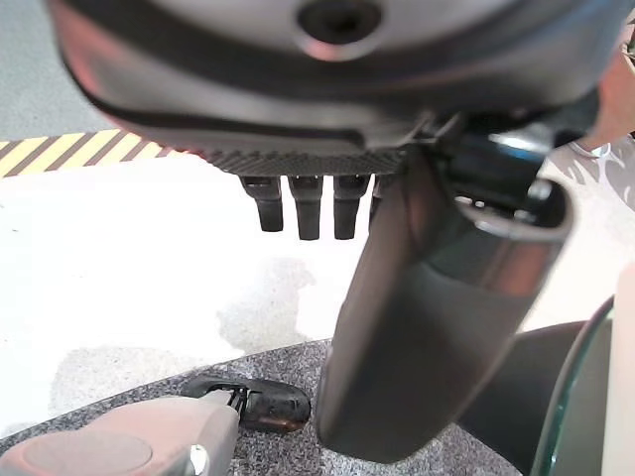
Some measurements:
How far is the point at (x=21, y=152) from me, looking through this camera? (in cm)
That's 58.1 cm.
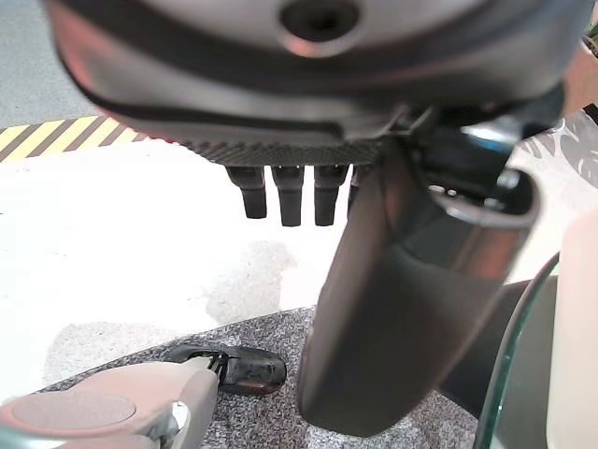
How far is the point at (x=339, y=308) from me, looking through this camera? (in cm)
That's 7.8 cm.
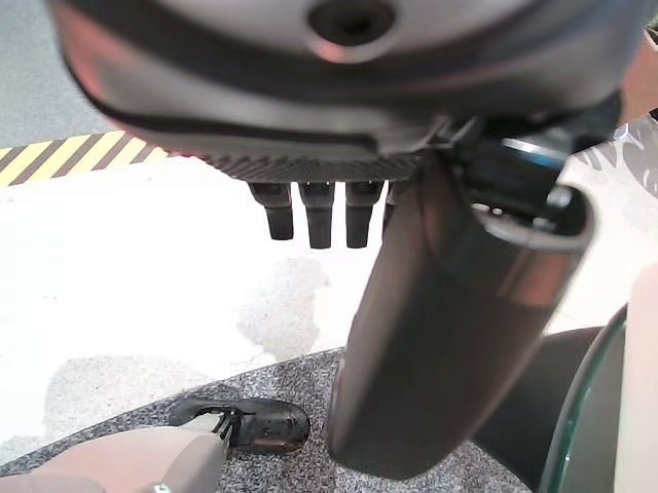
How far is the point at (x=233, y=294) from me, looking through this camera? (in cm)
That's 56.3 cm.
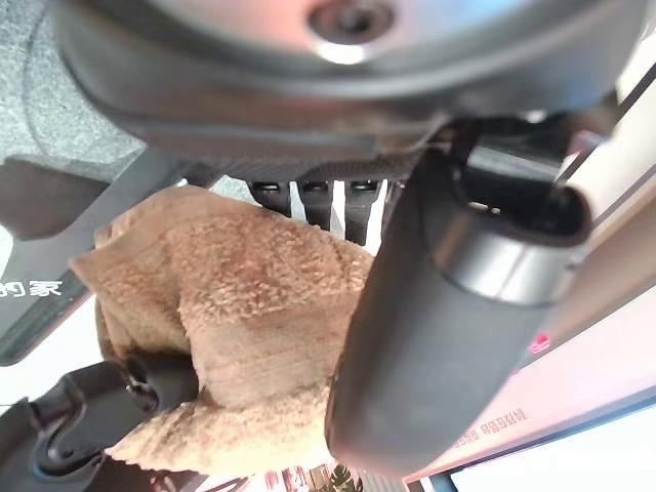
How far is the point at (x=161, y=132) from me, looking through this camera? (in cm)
That's 5.6 cm.
